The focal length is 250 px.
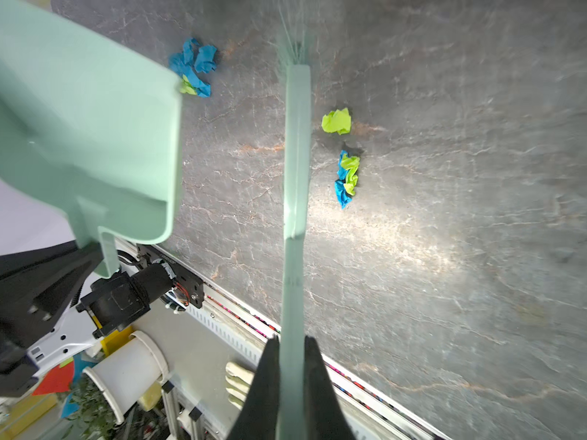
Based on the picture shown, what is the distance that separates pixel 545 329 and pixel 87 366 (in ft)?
3.015

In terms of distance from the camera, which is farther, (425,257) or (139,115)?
(425,257)

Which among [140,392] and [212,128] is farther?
[140,392]

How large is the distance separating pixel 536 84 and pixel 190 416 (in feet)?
3.090

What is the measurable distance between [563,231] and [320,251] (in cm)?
20.4

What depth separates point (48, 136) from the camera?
172 mm

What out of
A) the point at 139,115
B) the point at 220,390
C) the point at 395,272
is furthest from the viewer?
the point at 220,390

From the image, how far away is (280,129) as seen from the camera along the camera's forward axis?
26.9 centimetres

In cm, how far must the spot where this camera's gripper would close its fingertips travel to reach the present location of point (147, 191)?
16.0

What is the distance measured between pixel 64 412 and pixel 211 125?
828mm

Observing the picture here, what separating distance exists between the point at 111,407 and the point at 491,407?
2.609ft

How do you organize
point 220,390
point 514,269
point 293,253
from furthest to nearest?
point 220,390, point 514,269, point 293,253

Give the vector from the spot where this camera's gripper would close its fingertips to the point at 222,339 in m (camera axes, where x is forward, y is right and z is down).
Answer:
(0.414, -0.142, 0.180)

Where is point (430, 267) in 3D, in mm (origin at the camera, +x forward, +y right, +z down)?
(241, 131, 42)

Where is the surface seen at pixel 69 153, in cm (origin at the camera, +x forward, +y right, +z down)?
(18.0, -16.7, -4.7)

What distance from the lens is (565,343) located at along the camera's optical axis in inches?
8.19

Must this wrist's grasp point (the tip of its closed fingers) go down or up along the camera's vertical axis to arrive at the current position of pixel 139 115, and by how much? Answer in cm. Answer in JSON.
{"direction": "up", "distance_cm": 10.0}

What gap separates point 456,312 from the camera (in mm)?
245

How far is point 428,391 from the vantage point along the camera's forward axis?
11.65 inches

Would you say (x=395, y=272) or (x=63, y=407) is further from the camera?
(x=63, y=407)

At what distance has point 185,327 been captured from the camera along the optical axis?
0.583 metres

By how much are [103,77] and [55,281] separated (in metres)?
0.167

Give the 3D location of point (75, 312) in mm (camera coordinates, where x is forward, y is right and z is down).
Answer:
(377, -336, 133)

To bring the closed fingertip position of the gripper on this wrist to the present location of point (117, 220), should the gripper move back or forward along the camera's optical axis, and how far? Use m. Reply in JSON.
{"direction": "forward", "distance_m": 0.089}

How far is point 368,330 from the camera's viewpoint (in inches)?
12.13

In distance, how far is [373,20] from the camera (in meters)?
0.192

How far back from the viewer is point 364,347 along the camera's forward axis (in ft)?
1.055
